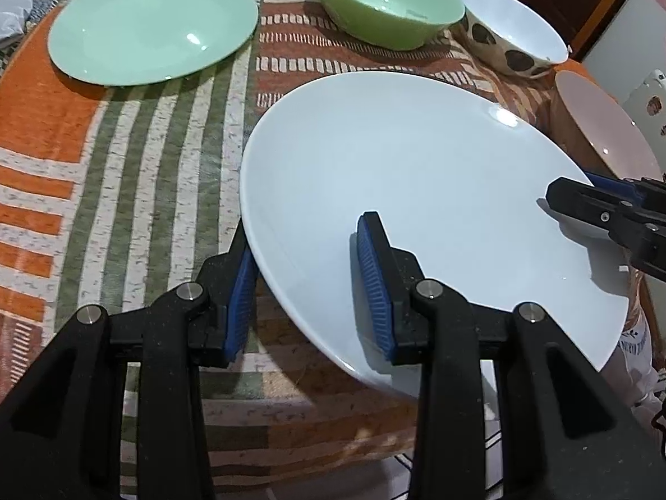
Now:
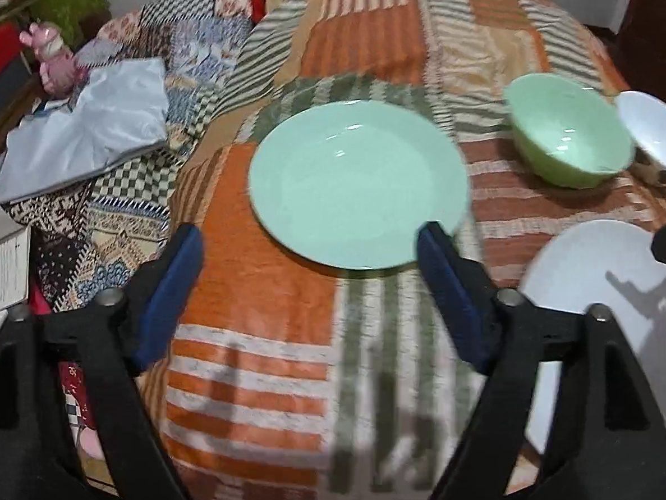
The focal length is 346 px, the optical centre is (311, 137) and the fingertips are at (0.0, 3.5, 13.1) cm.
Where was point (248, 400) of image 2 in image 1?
out of view
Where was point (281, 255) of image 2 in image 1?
[60, 85]
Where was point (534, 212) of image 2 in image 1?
[327, 56]
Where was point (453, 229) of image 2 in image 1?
[223, 57]
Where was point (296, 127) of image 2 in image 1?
out of view
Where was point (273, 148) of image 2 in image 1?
[79, 4]
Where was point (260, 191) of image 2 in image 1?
[55, 34]
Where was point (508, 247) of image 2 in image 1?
[283, 79]
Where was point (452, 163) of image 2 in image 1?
[245, 11]
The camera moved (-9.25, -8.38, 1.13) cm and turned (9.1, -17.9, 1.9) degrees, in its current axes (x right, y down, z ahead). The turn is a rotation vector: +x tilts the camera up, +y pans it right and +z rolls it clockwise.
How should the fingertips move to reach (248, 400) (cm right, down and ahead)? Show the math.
In image 1: out of view, so can't triangulate
Depth by eye ≈ 16.1 cm
Right of the camera ≈ -3.8 cm
Down from the camera ≈ 15.8 cm
From the fingertips = (right, down, depth) - fingertips = (-3.8, 15.8, 16.1) - (0.0, 3.5, 13.1) = (-3.8, 12.3, 3.0) cm
Would the fingertips close on that exact spot? no
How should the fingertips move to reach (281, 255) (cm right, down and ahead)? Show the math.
In image 1: (60, 85)
Lens distortion: too large to triangulate
Depth by eye ≈ 24.3 cm
Right of the camera ≈ -2.2 cm
Down from the camera ≈ 8.7 cm
From the fingertips = (right, down, depth) - fingertips = (-2.2, 8.7, 24.3) - (0.0, 3.5, 13.1) = (-2.2, 5.2, 11.2) cm
Would the fingertips close on that exact spot? no
